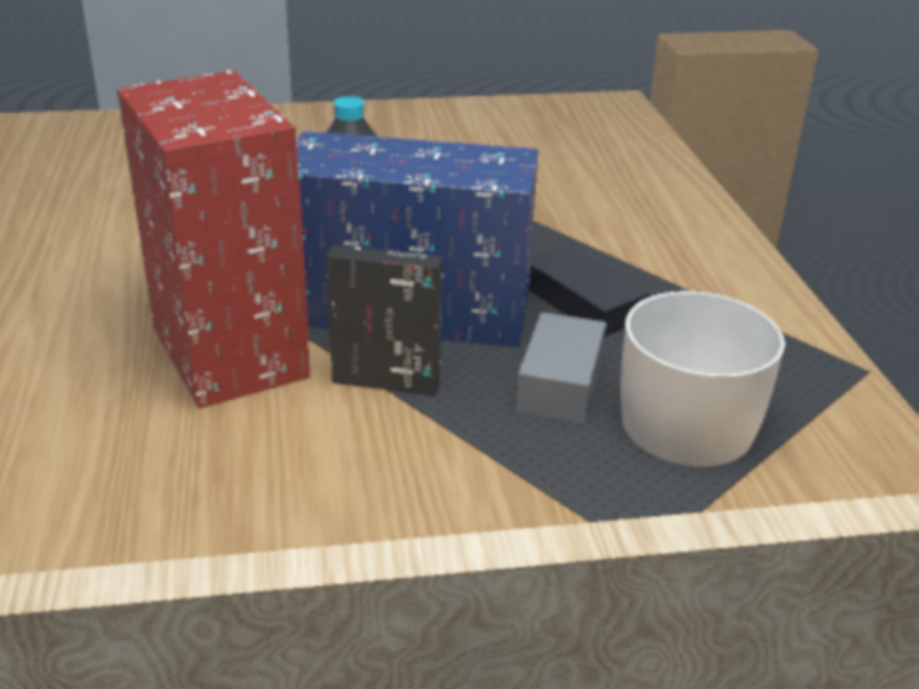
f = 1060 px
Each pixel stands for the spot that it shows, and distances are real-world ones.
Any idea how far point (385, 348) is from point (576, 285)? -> 206 mm
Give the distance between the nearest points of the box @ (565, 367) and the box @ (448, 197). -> 15 mm
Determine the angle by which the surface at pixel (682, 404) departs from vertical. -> 2 degrees
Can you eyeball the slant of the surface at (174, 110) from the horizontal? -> 0 degrees
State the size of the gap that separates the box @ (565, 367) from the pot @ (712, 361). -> 22 mm
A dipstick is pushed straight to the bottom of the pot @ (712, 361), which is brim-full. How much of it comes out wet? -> 83 mm
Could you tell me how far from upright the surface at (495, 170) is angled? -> 90 degrees
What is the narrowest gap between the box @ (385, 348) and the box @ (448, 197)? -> 62 mm
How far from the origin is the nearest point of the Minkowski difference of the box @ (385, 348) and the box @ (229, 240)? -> 19 mm
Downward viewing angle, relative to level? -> 34 degrees
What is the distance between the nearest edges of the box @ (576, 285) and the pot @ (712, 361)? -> 75 mm
